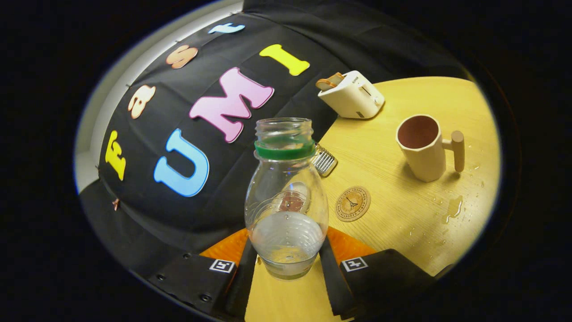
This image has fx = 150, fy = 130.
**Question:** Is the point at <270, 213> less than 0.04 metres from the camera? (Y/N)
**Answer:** N

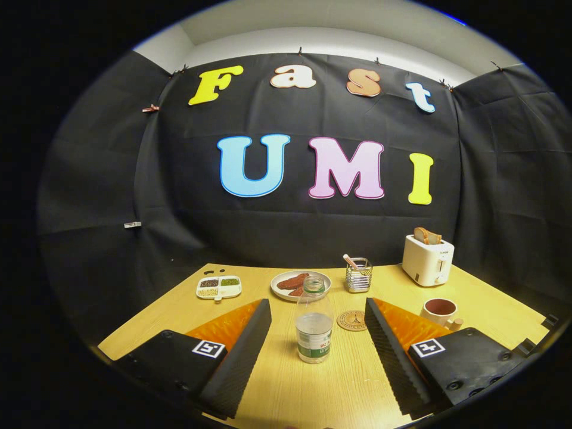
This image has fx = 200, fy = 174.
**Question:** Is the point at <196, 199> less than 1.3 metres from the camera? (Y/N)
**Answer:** Y

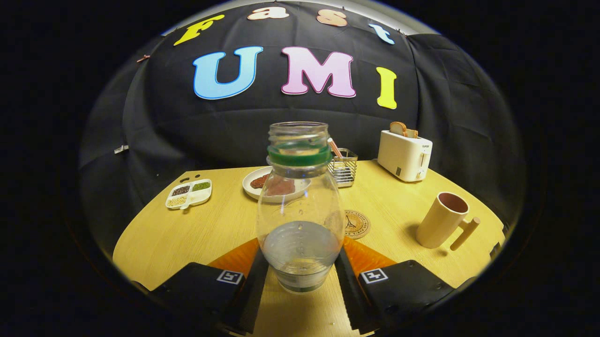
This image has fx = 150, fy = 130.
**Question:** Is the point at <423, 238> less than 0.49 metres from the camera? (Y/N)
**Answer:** Y

